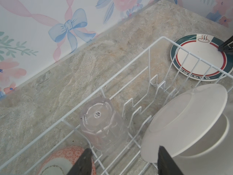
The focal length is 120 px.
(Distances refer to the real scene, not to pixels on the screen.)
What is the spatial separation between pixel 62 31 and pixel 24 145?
1.092 ft

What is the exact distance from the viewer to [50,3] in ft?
1.178

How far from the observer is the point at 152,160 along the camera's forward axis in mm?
182

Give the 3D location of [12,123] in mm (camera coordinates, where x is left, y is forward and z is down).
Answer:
(282, 354, 91)

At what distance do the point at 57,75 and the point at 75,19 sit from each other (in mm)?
191

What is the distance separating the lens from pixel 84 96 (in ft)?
1.219

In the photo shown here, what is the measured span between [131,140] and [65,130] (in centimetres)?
17.0

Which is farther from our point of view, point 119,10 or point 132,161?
point 119,10

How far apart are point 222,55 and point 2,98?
2.317 ft

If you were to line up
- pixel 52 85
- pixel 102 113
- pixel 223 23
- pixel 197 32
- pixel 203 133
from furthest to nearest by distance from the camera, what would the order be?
pixel 223 23
pixel 197 32
pixel 52 85
pixel 102 113
pixel 203 133

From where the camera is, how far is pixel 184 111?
18.6 centimetres

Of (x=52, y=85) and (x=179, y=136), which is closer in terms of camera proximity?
(x=179, y=136)

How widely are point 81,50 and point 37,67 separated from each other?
0.162m

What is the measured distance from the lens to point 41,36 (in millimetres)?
393

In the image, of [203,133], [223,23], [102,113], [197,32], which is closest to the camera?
[203,133]

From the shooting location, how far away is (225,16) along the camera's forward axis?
0.483 metres

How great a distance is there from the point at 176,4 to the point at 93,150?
2.369ft

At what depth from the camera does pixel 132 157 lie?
0.283 meters

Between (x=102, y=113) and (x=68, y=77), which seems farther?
(x=68, y=77)

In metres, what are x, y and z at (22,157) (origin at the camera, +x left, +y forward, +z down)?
(0.220, 0.309, 0.155)

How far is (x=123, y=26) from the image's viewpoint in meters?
0.515

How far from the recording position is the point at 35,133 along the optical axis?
1.092 ft

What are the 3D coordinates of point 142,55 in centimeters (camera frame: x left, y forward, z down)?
(-9.3, 42.5, -10.3)
